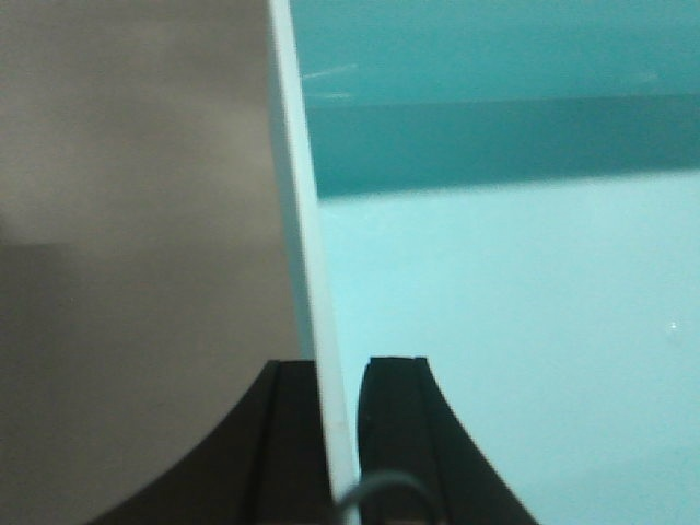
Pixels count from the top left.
Q: i need the depth for the blue bin at (493,307)
Round it. Tell me briefly.
A: Around 9 inches.
Q: Depth estimate for pixel (448,18), please. Round it. Tell me briefly.
A: Its depth is about 8 inches.
Q: farther from camera: pixel (383,453) than pixel (334,45)? (yes/no)
A: No
Q: What is the distance between pixel (334,45) and pixel (556,375), measured point to point? Round it. Tell me briefly.
A: The distance is about 6 inches.
Q: Give me the range from the camera to pixel (477,153). Round it. Tell me briefly.
A: 9 inches, roughly.
Q: Find the distance between pixel (556,375) and the camera. Round it. Tell me briefly.
A: Close to 8 inches.
Q: how far apart pixel (448,18) and the blue bin at (493,307)
Round it. Tell me briefly.
A: It comes to 5 inches.
Q: What distance separates pixel (638,452) from the camera? Round it. Tell me briefly.
A: Close to 8 inches.
